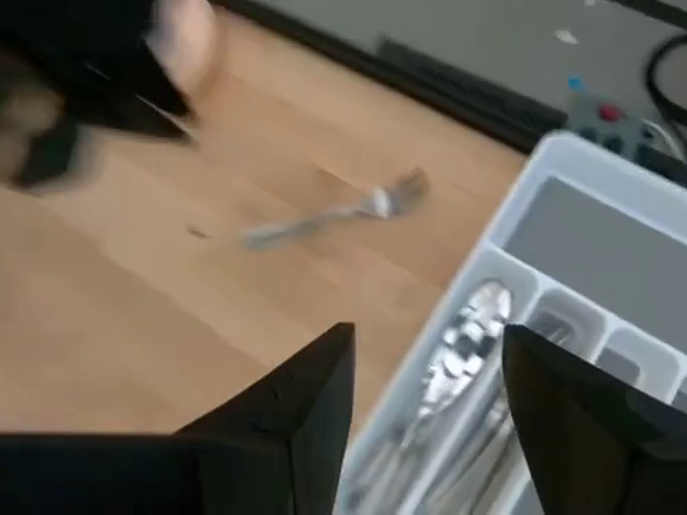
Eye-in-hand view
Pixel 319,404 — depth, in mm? 70mm
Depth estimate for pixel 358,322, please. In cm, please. 42.5cm
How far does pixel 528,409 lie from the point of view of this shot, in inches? 3.5in
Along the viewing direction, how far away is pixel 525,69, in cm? 145.0cm
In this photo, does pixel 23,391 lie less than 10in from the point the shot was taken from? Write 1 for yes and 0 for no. 0
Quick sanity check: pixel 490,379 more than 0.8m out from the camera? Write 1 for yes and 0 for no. 0
